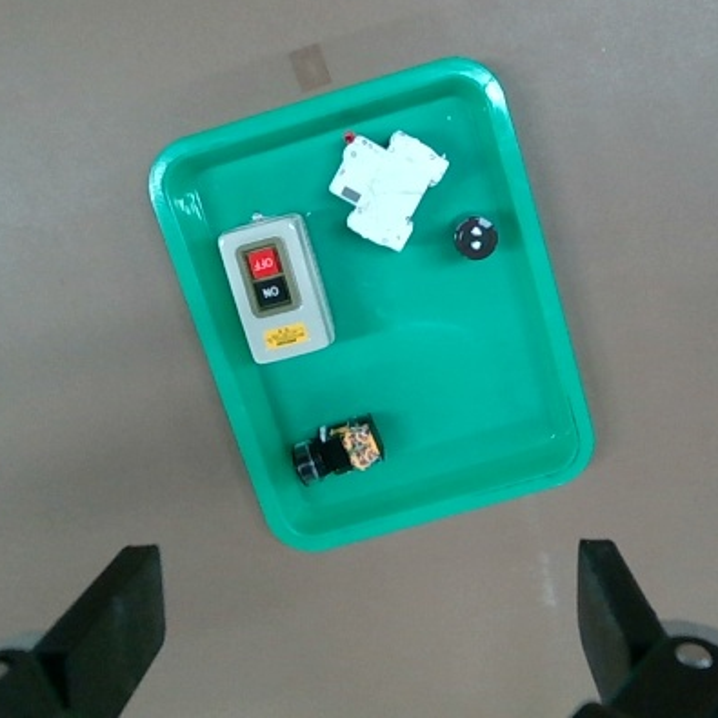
How should I move, left or right, to get my gripper in line with the green tray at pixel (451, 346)? Reply in plain English.
Horizontally, the green tray is offset from the gripper to the right.
Are the gripper and the black capacitor at pixel (475, 237) aligned to within 1 inch?
No.
